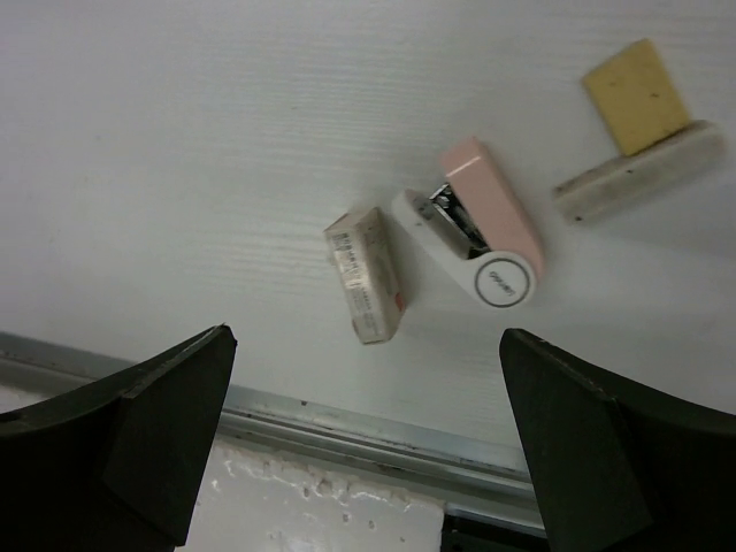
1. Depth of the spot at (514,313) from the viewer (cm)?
approx. 20.5 cm
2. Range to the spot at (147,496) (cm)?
approx. 9.3 cm
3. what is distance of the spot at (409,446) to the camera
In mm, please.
approx. 269 mm
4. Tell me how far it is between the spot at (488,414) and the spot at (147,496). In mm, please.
approx. 176 mm
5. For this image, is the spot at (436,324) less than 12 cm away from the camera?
no
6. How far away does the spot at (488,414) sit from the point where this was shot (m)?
approx. 0.230 m
